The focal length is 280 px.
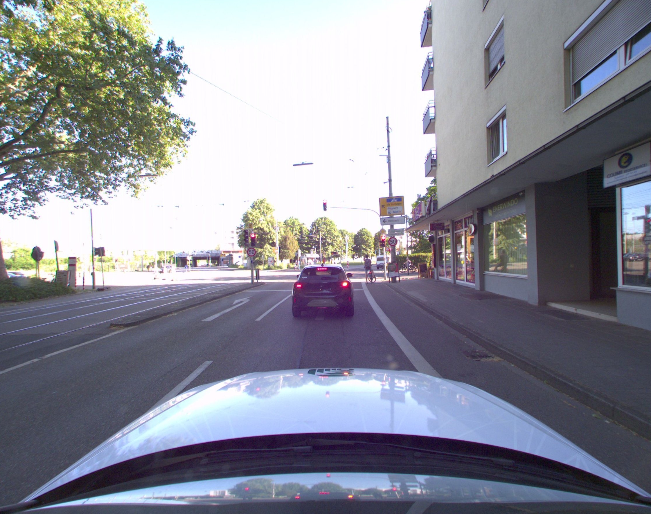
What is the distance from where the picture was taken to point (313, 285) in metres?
7.37

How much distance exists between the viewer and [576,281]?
23.7 ft

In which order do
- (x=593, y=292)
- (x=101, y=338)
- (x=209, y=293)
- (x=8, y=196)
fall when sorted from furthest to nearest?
1. (x=8, y=196)
2. (x=209, y=293)
3. (x=593, y=292)
4. (x=101, y=338)

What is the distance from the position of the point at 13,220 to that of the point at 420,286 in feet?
83.5

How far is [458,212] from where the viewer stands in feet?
39.3

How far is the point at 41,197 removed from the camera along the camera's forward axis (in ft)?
57.9

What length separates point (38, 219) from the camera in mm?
18828

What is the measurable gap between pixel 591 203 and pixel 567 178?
38.7 inches

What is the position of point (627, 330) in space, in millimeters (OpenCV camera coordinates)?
(5065, 1221, 4678)

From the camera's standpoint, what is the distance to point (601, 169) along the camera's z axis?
17.4 feet

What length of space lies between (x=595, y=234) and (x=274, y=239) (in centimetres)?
5562

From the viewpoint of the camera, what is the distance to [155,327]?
6.70 metres

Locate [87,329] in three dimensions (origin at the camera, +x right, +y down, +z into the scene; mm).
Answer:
(-5550, 1675, 6576)

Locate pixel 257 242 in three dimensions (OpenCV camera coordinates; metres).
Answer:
(-14.90, -3.05, 61.61)

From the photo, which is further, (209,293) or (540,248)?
(209,293)

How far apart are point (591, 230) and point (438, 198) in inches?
346

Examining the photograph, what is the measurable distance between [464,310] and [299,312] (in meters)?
4.30

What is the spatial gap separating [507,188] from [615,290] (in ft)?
12.3

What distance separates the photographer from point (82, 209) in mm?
21204

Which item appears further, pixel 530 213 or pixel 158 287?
pixel 158 287

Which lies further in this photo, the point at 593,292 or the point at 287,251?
the point at 287,251

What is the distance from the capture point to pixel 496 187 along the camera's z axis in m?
7.68

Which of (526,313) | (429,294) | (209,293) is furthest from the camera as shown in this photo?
(209,293)
